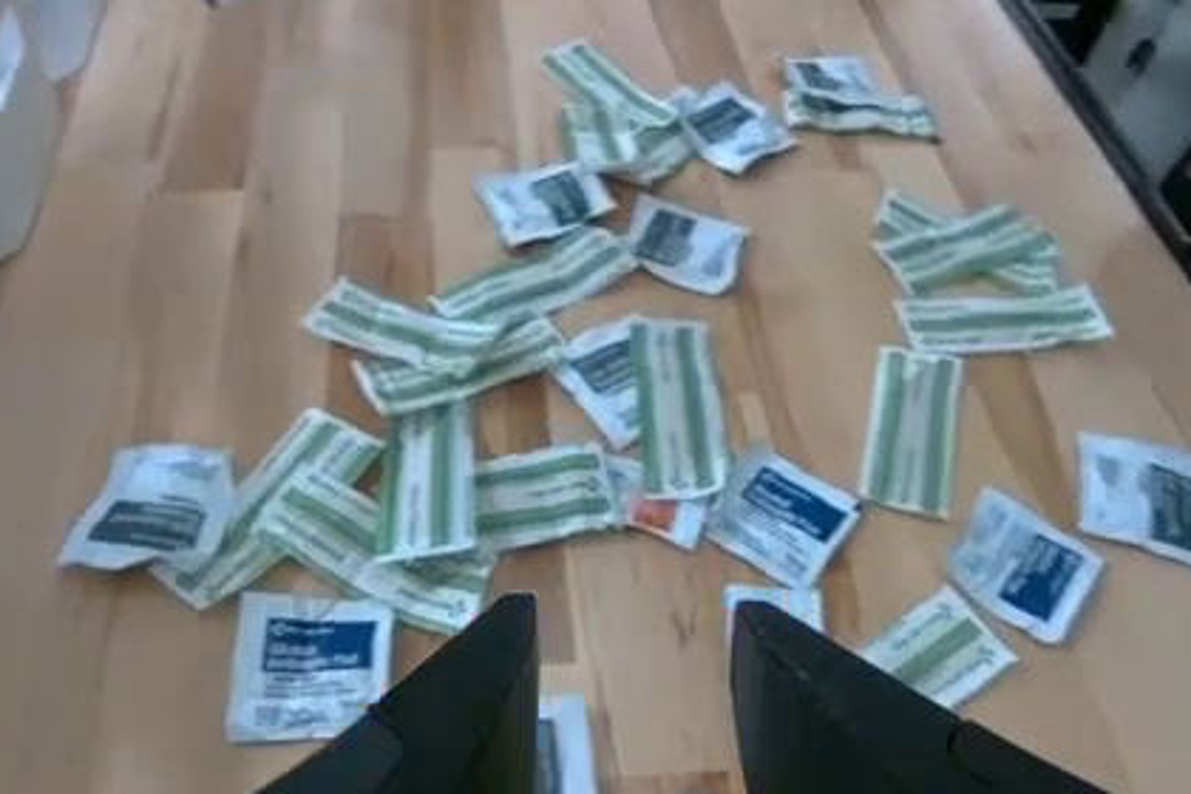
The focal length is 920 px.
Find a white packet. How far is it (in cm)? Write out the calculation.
Pixel: (1025, 571)
Edge pixels: (966, 534), (1082, 604)
Span in pixels = √((1082 - 966)² + (604 - 534)²) = 135 px
Physical span ≈ 4.7 cm
Depth = focal length · physical span / span in pixels = 920 · 4.7 / 135 = 32.0 cm
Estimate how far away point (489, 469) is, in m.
0.34
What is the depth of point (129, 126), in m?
0.45
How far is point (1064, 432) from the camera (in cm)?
37.5
